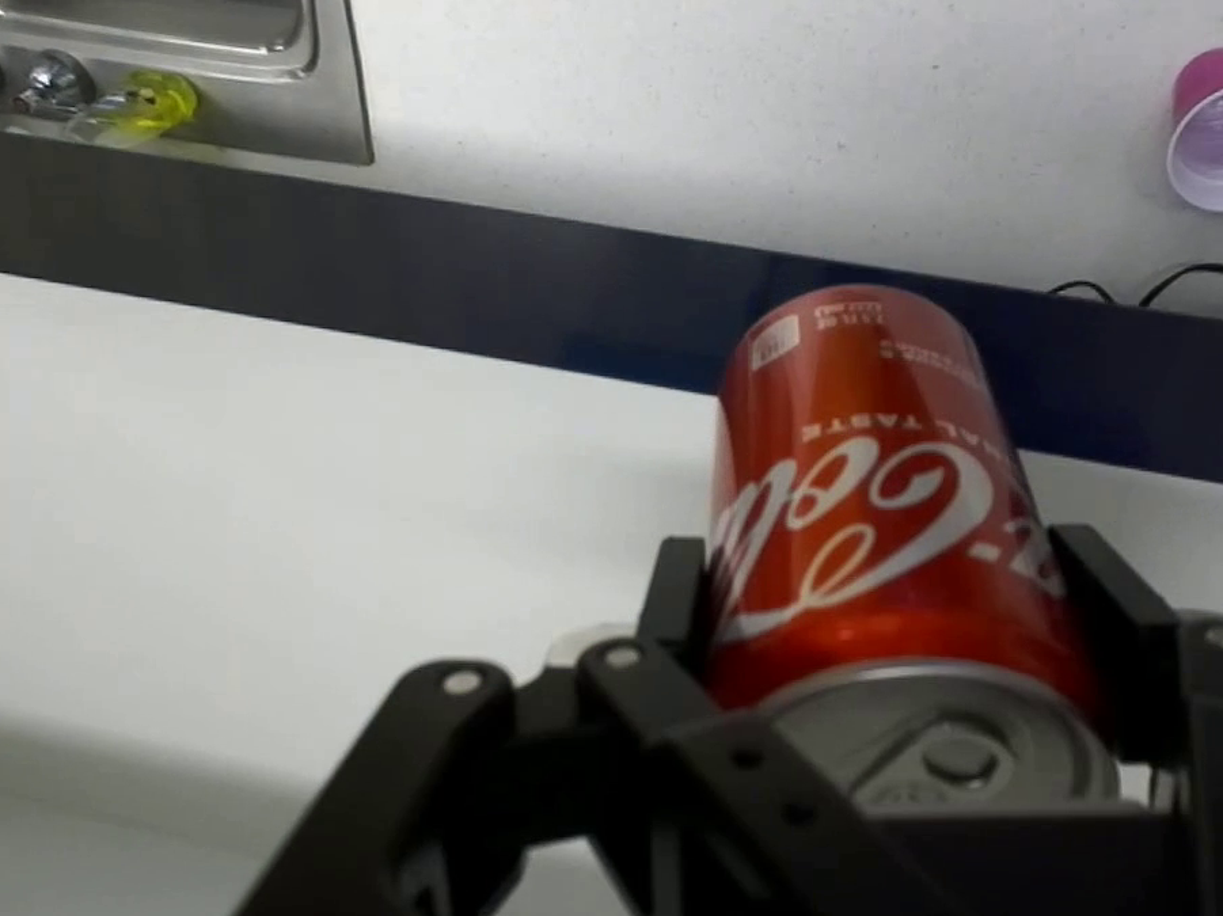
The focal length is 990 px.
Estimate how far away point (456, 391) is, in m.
0.25
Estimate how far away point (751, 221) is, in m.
0.93
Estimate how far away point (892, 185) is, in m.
0.87
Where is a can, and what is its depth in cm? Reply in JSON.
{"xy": [878, 544], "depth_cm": 13.7}
